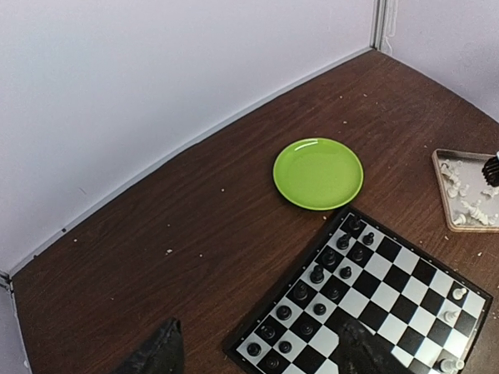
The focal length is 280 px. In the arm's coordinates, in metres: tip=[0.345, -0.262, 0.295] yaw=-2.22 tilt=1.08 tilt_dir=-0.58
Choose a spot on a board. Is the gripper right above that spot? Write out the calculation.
Board: pixel (397, 290)
Going straight down, the gripper lands at: (287, 360)
Gap right in the picture ≈ 0.153 m
Gap up in the picture ≈ 0.078 m
Picture right, in the arm's axes = (cos(yaw), sin(yaw)) = (cos(-2.22), sin(-2.22)) = (-0.605, -0.797)
Picture up, in the arm's axes = (-sin(yaw), cos(yaw)) = (0.797, -0.605)
Move = gap right × picture right + gap up × picture up = 0.153 × (-0.605, -0.797) + 0.078 × (0.797, -0.605) = (-0.030, -0.169) m
Target = tip + move = (0.345, -0.262) + (-0.030, -0.169) = (0.315, -0.431) m
Distance to move = √((-0.030)² + (-0.169)²) = 0.172 m
Lined up (within 0.02 m)? 0.172 ≥ 0.02, so no
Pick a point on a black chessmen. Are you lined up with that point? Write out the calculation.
Black chessmen: pixel (316, 276)
Going straight down, the gripper lands at: (287, 360)
Gap right in the picture ≈ 0.041 m
Gap up in the picture ≈ 0.108 m
Picture right, in the arm's axes = (cos(yaw), sin(yaw)) = (cos(-2.22), sin(-2.22)) = (-0.605, -0.797)
Picture up, in the arm's axes = (-sin(yaw), cos(yaw)) = (0.797, -0.605)
Move = gap right × picture right + gap up × picture up = 0.041 × (-0.605, -0.797) + 0.108 × (0.797, -0.605) = (0.061, -0.098) m
Target = tip + move = (0.345, -0.262) + (0.061, -0.098) = (0.406, -0.360) m
Distance to move = √(0.061² + (-0.098)²) = 0.115 m
Lined up (within 0.02 m)? 0.115 ≥ 0.02, so no
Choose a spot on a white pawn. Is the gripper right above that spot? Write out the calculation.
White pawn: pixel (447, 365)
Going straight down, the gripper lands at: (287, 360)
Gap right in the picture ≈ 0.209 m
Gap up in the picture ≈ -0.039 m
Picture right, in the arm's axes = (cos(yaw), sin(yaw)) = (cos(-2.22), sin(-2.22)) = (-0.605, -0.797)
Picture up, in the arm's axes = (-sin(yaw), cos(yaw)) = (0.797, -0.605)
Move = gap right × picture right + gap up × picture up = 0.209 × (-0.605, -0.797) + (-0.039) × (0.797, -0.605) = (-0.158, -0.143) m
Target = tip + move = (0.345, -0.262) + (-0.158, -0.143) = (0.187, -0.405) m
Distance to move = √((-0.158)² + (-0.143)²) = 0.213 m
Lined up (within 0.02 m)? 0.213 ≥ 0.02, so no
